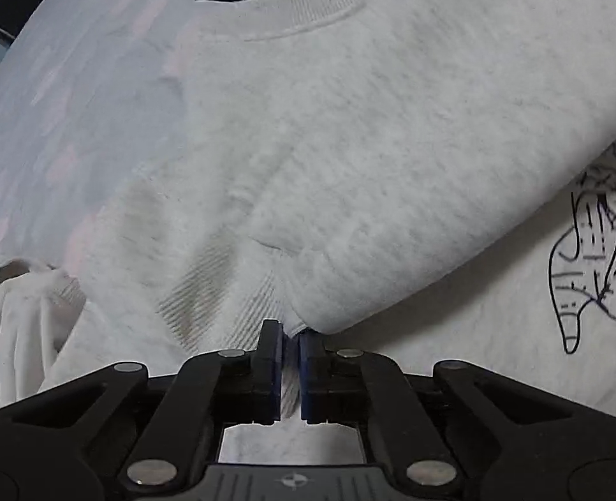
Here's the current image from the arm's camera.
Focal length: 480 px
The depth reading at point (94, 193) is 35.3 centimeters.
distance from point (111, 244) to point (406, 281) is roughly 16.1 centimeters
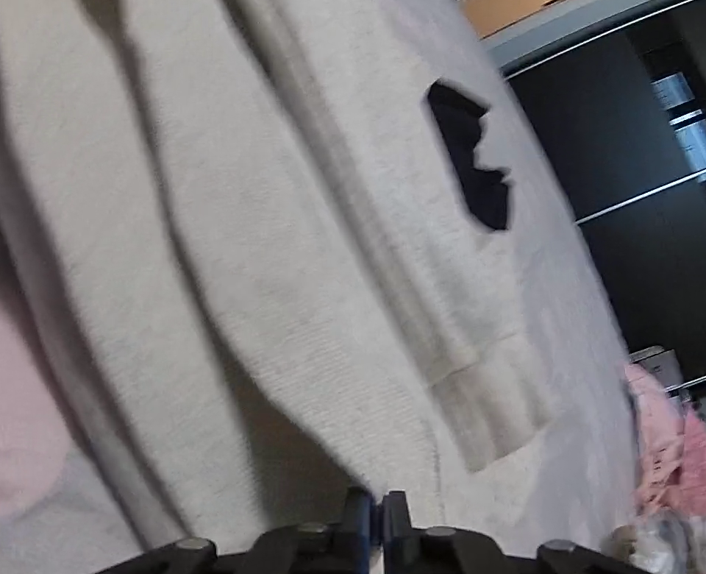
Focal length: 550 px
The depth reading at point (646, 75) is 208.6 centimeters.
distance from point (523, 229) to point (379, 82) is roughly 50.8 centimeters
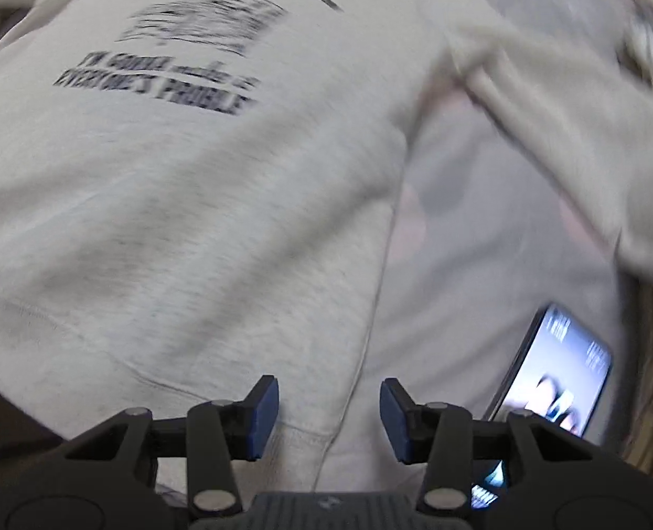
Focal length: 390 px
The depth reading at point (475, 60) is 32.0 centimeters.
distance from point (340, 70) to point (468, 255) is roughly 17.1 centimeters
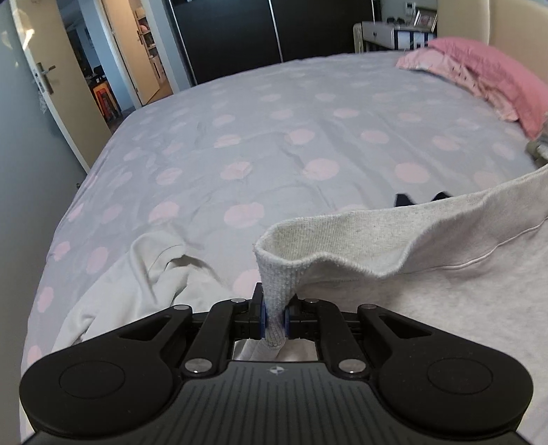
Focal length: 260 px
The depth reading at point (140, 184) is 60.6 centimeters.
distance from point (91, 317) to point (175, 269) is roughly 17.4 centimeters
